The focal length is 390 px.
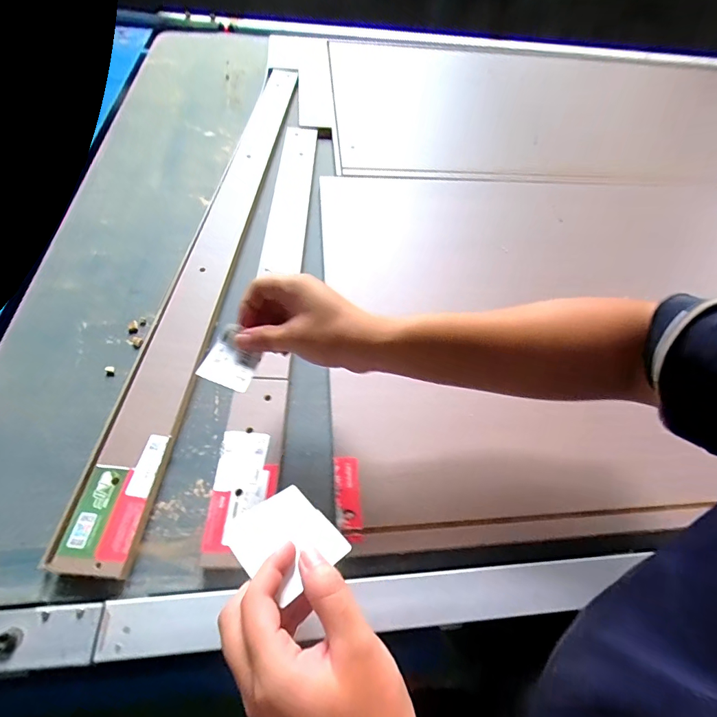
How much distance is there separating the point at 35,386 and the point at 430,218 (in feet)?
1.849

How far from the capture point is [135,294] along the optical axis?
1.703ft

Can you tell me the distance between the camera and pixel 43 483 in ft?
1.244

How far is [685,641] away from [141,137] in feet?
3.026

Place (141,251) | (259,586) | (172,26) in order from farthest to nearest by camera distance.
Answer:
(172,26)
(141,251)
(259,586)

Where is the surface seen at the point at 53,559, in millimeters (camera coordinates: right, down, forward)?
(-257, 169, 330)

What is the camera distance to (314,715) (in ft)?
0.631

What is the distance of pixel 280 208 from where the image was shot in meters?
0.672

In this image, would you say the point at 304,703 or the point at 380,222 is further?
the point at 380,222

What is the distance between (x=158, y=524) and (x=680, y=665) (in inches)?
15.29

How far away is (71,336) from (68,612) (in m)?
0.302

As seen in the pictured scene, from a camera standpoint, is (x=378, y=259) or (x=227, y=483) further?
(x=378, y=259)

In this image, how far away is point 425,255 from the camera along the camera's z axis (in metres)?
0.612

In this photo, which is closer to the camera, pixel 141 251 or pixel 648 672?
pixel 648 672

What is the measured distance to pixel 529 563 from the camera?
1.200 feet

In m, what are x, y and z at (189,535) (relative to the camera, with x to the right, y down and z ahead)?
(-0.158, 0.165, 0.367)

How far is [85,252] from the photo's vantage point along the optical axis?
1.803 feet

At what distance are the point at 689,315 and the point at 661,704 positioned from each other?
23.8 centimetres

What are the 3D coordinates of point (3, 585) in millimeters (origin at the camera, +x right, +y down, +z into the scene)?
(-299, 191, 330)

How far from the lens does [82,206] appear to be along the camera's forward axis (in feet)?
1.949

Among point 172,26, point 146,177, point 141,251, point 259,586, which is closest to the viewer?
point 259,586

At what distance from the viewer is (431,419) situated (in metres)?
0.423

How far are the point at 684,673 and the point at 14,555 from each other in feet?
1.589
